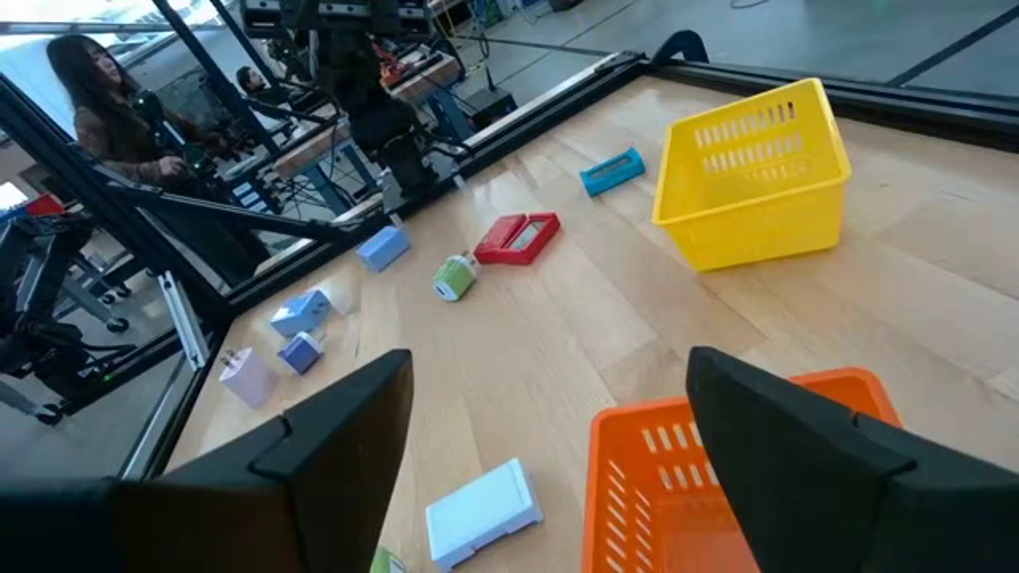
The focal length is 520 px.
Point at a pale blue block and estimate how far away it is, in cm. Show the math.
Position in the image: (489, 508)
Edges: (430, 542), (532, 486)
Apparent span = √((532 - 430)² + (542 - 486)²) = 116 px
True span ≈ 6.3 cm
Distance from the camera = focal length × true span / apparent span = 520 × 6.3 / 116 = 28.2 cm
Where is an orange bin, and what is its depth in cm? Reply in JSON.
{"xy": [659, 519], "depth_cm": 24.4}
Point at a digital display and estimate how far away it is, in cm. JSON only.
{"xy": [529, 233], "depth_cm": 50.7}
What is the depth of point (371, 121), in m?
0.685
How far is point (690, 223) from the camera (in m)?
0.328
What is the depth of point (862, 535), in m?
0.061
